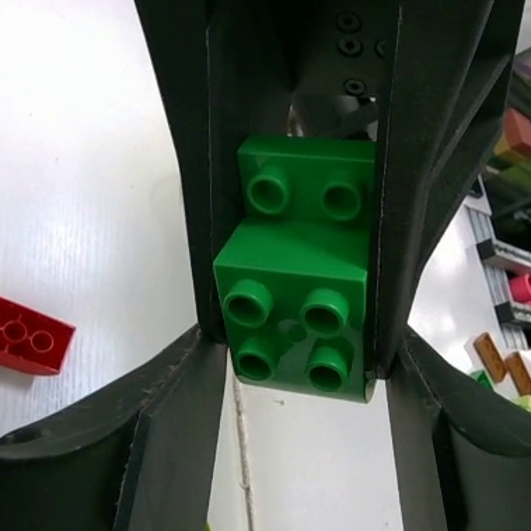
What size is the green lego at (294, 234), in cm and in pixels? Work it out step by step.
Real span ≈ 5.6 cm
Edge pixels: (294, 139), (294, 390)
Apparent span = 390 − 139 = 251 px
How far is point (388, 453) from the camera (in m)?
0.537
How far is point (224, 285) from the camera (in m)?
0.114
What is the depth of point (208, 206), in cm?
11.3
